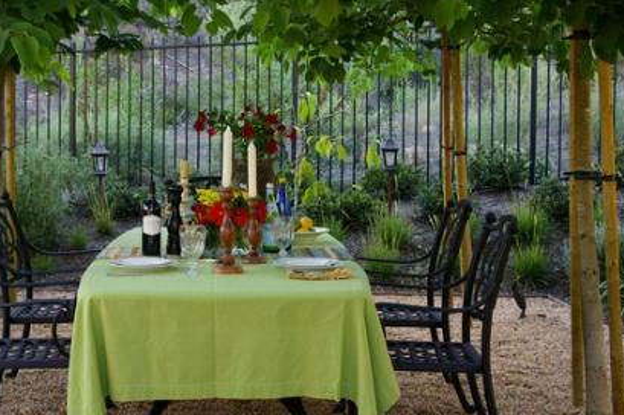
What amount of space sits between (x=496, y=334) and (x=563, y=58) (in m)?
1.77

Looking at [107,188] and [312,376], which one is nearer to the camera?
[312,376]

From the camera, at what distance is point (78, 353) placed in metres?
3.04

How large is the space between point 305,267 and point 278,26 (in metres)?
1.00

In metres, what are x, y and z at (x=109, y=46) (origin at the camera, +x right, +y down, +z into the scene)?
(-1.13, -0.90, 5.16)

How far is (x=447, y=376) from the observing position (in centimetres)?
456

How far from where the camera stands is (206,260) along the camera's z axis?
3.86 metres

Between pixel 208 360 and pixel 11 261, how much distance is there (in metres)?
2.49

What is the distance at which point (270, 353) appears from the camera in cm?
308

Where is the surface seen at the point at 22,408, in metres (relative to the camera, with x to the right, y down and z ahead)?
(-1.26, 0.87, 3.99)

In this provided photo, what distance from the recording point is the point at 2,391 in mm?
4270

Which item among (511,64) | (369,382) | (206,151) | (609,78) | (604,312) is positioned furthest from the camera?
(206,151)

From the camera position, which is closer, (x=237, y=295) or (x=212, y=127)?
(x=237, y=295)

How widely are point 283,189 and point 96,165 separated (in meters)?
4.56

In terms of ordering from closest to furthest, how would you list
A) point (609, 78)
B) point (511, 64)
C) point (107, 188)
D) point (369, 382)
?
point (369, 382) → point (609, 78) → point (511, 64) → point (107, 188)

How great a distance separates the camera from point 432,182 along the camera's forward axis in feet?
32.3

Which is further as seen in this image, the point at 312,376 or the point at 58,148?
the point at 58,148

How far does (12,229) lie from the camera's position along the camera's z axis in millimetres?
4935

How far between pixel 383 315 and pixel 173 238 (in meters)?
0.99

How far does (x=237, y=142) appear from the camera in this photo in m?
4.41

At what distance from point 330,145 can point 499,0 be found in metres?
3.99

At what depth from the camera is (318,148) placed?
268 inches

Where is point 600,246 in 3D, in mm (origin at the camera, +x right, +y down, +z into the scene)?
(2146, 291, 7075)
